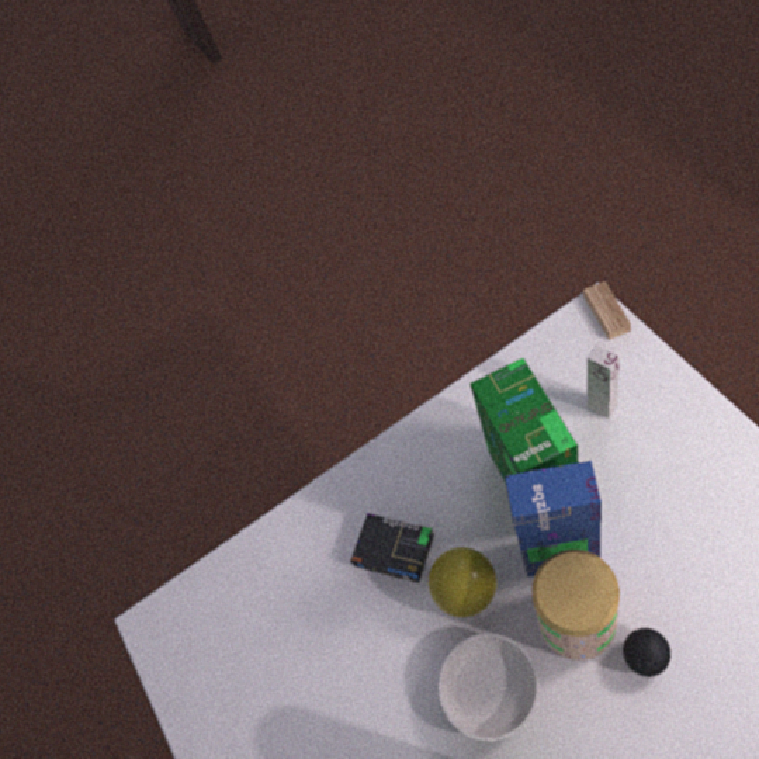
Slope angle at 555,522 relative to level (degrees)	90
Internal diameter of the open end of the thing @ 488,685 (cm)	9
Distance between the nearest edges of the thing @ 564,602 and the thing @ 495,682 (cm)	2
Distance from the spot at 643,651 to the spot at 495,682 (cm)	14
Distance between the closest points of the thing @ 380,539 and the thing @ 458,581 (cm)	2
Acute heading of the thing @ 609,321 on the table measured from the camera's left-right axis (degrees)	73
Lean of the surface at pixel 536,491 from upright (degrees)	90
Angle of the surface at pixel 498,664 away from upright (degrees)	90
